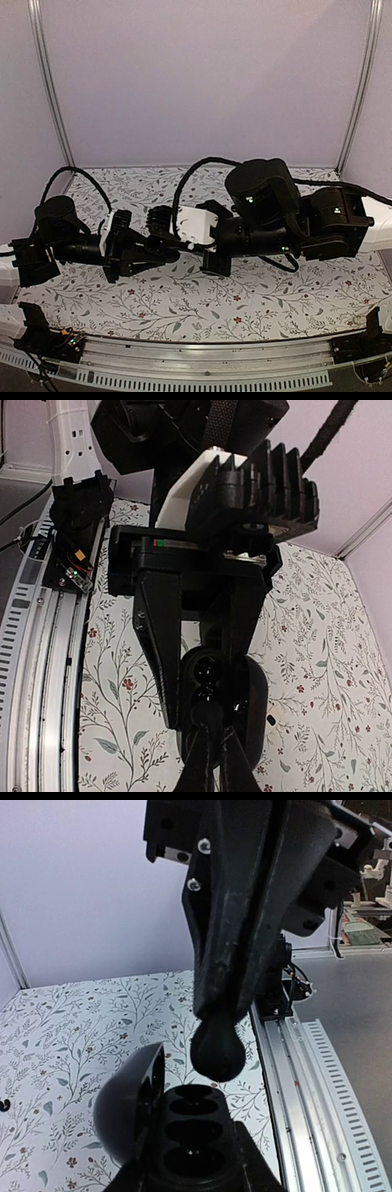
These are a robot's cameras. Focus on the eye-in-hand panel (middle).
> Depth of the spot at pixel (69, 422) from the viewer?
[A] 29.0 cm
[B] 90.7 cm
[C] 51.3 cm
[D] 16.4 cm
A
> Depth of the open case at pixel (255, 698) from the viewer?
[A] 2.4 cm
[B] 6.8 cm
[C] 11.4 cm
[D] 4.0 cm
C
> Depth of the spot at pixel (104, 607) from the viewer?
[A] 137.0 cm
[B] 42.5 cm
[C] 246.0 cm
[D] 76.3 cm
B
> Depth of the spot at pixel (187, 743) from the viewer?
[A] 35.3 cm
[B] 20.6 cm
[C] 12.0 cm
C
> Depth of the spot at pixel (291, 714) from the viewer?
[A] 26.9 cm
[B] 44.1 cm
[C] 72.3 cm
B
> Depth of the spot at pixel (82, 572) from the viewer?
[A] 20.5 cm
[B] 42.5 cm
B
